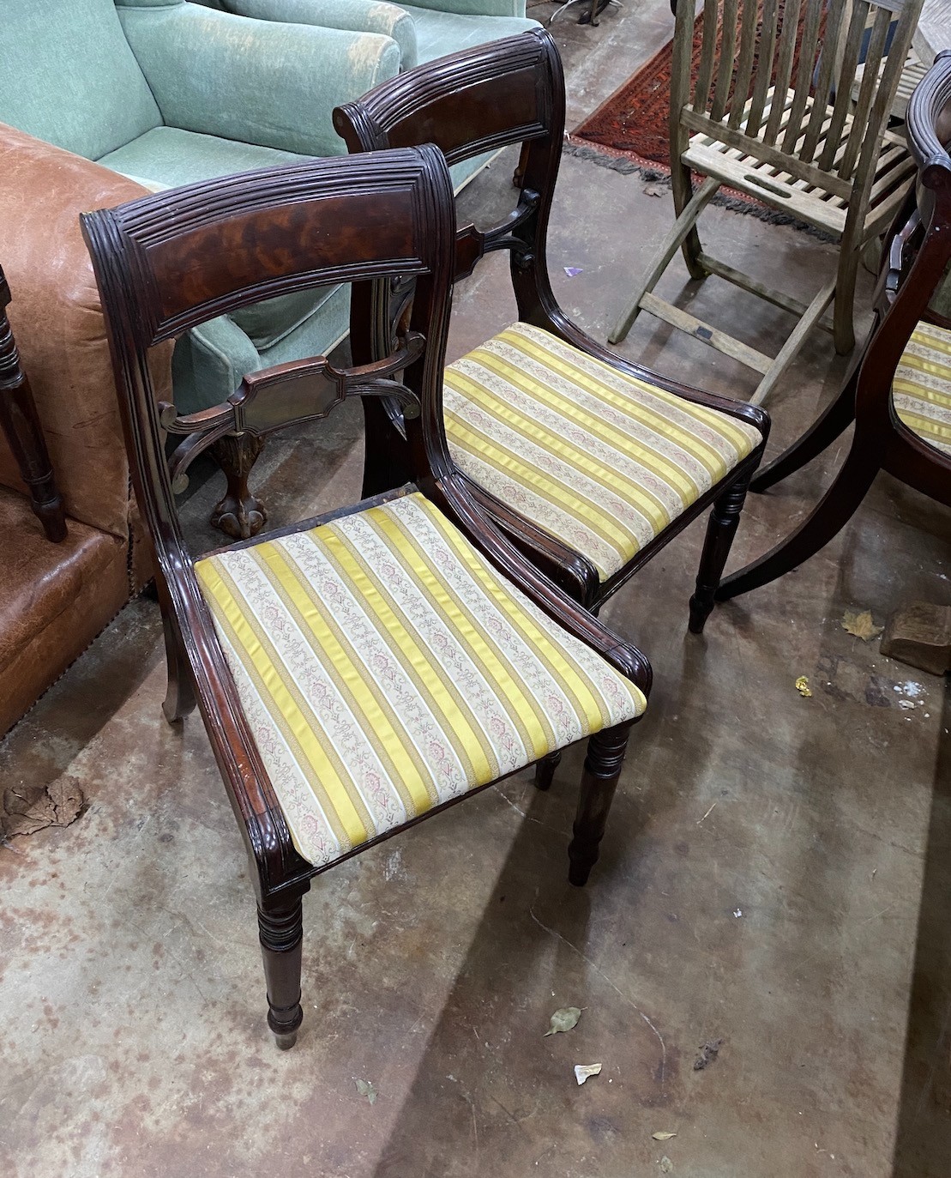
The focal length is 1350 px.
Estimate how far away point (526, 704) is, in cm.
139.7
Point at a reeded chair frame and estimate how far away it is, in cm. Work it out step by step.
Pixel: (252, 266)
Opposite edges: (266, 174), (294, 1036)
Apparent span = √((294 - 266)² + (1036 - 174)²) = 862 px
Actual span ≈ 86.0 cm
Depth = focal length × actual span / apparent span = 1350 × 86.0 / 862 = 134.7 cm
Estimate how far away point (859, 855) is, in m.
1.788
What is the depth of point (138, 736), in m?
1.820
